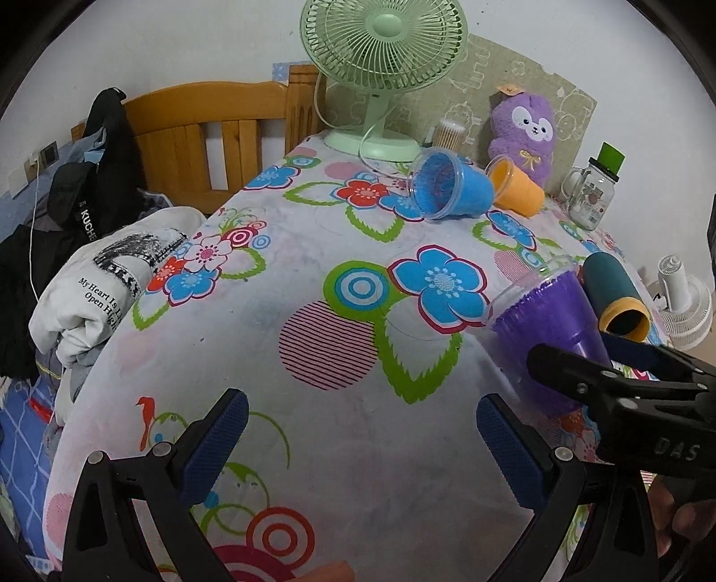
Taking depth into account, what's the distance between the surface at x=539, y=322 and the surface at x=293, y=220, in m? approx. 0.208 meters
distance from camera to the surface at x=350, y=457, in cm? approx. 11.7 centimeters
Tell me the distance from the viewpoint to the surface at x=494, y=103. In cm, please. approx. 37.8 centimeters
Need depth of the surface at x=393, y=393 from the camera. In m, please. approx. 0.143 meters
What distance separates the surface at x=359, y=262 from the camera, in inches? approx. 8.1 inches
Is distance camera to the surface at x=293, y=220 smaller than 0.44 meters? yes
